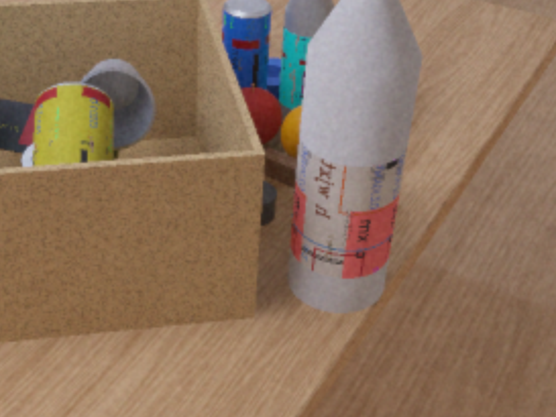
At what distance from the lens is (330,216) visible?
0.777m

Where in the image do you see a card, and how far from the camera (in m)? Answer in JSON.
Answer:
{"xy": [5, 125], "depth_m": 0.911}

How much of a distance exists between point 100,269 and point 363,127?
0.779 ft

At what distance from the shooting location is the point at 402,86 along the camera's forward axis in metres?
0.712

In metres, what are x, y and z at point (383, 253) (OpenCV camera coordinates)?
(0.090, 0.038, 0.818)

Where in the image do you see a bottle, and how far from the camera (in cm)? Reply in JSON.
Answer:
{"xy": [353, 141], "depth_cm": 73.1}

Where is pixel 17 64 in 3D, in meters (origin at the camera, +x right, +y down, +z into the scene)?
(-0.266, -0.147, 0.949)

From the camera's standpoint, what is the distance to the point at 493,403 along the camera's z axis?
62.61 inches

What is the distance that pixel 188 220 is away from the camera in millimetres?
746

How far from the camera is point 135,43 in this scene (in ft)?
3.166

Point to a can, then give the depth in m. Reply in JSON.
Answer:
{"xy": [247, 39], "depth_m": 1.024}

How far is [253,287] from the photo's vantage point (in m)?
0.803

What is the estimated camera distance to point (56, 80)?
97.0cm

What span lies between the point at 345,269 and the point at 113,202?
0.211 metres

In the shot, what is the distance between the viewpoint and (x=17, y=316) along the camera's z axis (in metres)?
0.766
